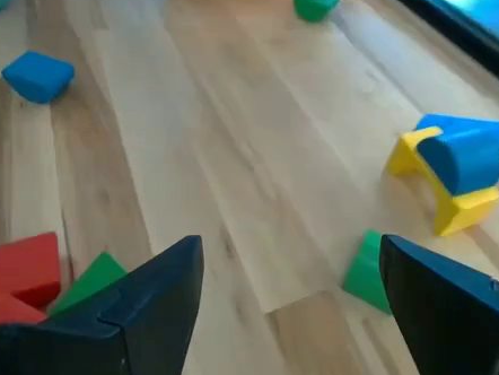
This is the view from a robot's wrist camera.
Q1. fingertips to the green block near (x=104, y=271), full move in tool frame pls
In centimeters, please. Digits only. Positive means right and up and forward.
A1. (-8.4, -4.1, 5.0)

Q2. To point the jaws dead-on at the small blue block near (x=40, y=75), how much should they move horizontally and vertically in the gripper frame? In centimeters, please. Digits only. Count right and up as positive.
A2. (-16.8, 3.9)

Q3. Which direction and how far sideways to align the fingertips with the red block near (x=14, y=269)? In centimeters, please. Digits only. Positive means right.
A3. -12.8

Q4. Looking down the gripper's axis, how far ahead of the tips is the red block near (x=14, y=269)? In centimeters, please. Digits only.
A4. 5.3

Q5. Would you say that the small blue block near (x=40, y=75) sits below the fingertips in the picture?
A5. Nope

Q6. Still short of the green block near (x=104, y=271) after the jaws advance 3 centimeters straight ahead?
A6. Yep

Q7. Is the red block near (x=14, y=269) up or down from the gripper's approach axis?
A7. down

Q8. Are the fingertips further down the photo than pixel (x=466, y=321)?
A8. Nope

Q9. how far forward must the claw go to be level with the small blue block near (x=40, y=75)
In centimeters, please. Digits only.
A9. 17.5

